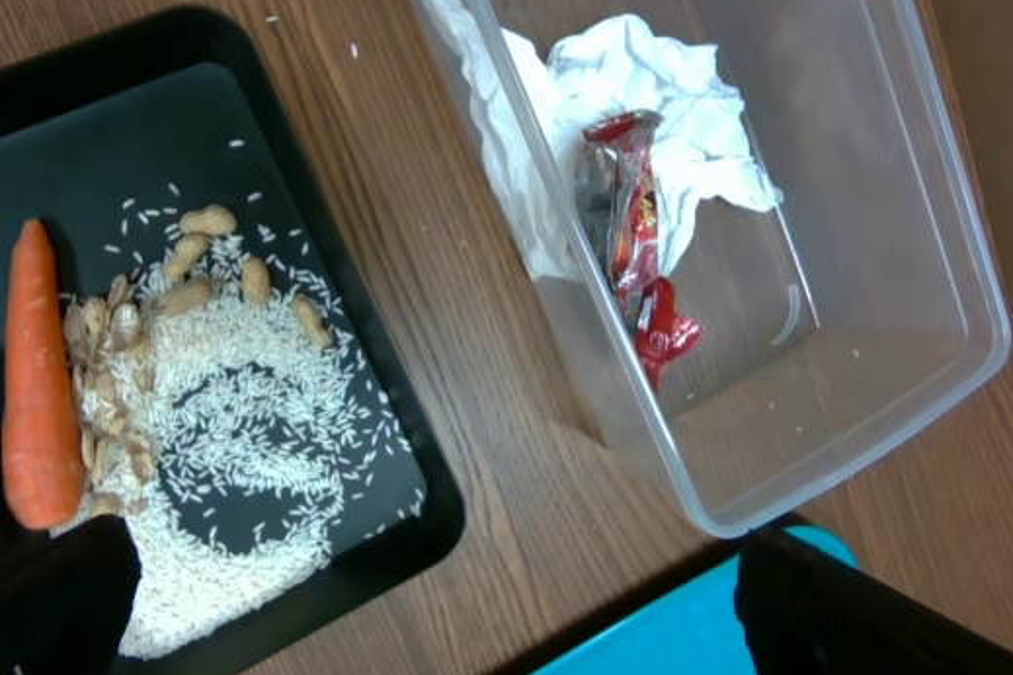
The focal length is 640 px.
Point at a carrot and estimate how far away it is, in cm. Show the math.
Pixel: (43, 471)
Endpoints: (22, 230), (49, 527)
Apparent size = √((49 - 22)² + (527 - 230)²) = 298 px
Actual size ≈ 13.1 cm
Depth = focal length · actual size / apparent size = 640 · 13.1 / 298 = 28.1 cm
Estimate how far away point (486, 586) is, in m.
0.349
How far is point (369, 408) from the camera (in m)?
0.325
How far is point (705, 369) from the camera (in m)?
0.375
